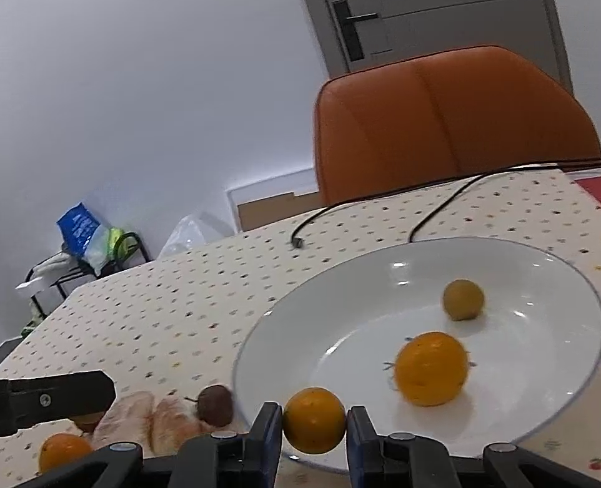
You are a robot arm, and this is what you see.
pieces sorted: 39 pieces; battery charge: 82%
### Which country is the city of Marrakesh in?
Morocco

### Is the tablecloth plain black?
No, it's cream with a small pattern.

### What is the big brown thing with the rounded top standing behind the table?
It is the back of a chair.

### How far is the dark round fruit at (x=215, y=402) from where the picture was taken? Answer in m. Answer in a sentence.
The dark round fruit at (x=215, y=402) lies at roughly 0.265 meters from the camera.

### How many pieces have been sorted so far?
39 pieces have been sorted so far.

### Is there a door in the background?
Yes, there is a grey door behind the chair.

